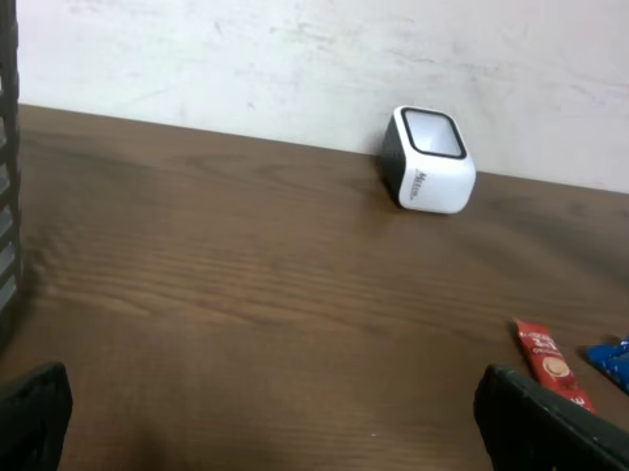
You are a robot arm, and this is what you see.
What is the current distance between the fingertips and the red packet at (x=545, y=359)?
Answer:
approximately 31.3 cm
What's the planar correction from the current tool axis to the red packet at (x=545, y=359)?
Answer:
20.9 cm right and 15.2 cm down
